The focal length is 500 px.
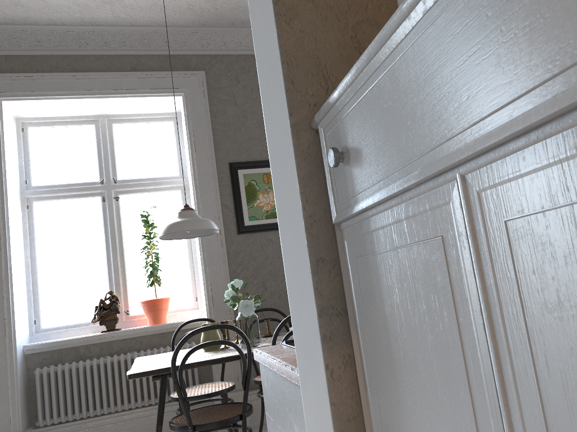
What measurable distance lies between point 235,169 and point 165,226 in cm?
133

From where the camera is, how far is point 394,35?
511mm

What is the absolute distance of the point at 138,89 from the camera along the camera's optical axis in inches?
161

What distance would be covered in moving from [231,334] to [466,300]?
369 centimetres

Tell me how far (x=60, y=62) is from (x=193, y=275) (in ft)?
6.71

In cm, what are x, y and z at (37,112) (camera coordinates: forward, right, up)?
(412, -225, 86)

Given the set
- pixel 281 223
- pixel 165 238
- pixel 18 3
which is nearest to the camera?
pixel 281 223

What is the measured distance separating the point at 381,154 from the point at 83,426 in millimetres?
3993

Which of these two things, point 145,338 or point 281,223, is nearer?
point 281,223

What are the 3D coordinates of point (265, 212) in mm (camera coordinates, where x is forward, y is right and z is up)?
(4229, -381, 26)

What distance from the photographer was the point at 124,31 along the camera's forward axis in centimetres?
407

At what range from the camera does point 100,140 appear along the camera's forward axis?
435cm

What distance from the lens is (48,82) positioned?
12.8 ft

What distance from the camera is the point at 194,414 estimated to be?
2708mm

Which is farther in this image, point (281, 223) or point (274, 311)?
point (274, 311)

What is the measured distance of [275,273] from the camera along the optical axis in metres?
4.17

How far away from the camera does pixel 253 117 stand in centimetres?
436

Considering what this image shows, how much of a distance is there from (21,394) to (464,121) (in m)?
4.07

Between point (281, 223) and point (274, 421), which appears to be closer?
point (281, 223)

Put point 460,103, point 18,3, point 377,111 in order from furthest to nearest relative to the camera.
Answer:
point 18,3 > point 377,111 > point 460,103

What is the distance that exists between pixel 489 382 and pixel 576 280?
14 centimetres

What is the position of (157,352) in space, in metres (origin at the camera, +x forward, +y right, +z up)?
(3.95, -1.21, -1.08)

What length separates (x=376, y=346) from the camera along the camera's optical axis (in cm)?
66
